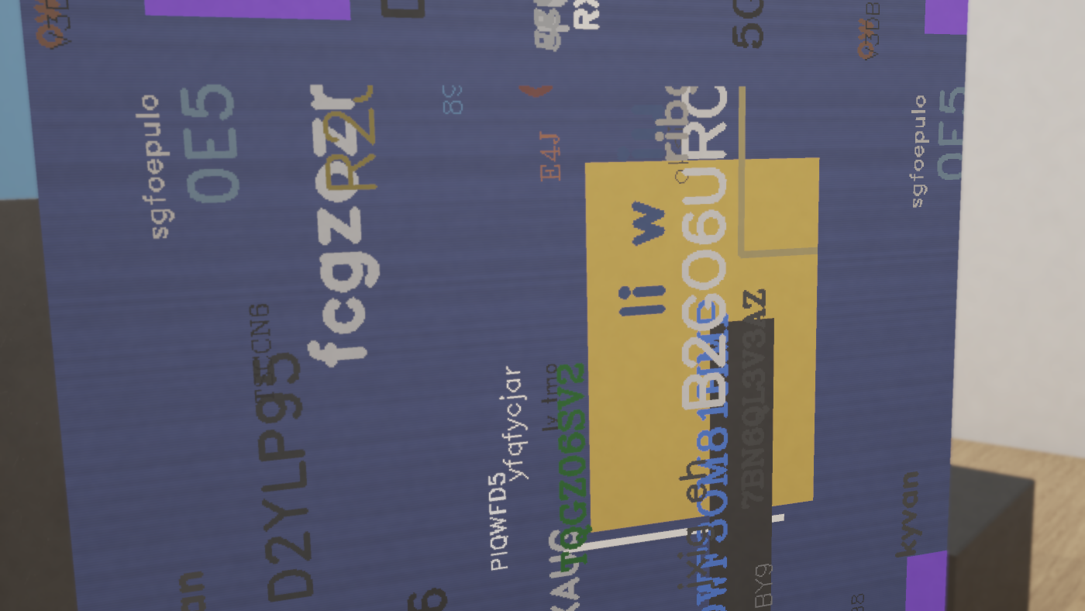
**Question:** If I'm looking through this camera, how far away is pixel 146,362?
A) 30 centimetres
B) 20 centimetres
C) 70 centimetres
D) 46 centimetres
**Answer:** B

**Question:** Give the depth of pixel 497,535 relative to the camera.
A) 5 centimetres
B) 11 centimetres
C) 23 centimetres
D) 46 centimetres
**Answer:** C

**Question:** What is the distance between the camera and pixel 923,358?
A) 13 centimetres
B) 26 centimetres
C) 50 centimetres
**Answer:** B

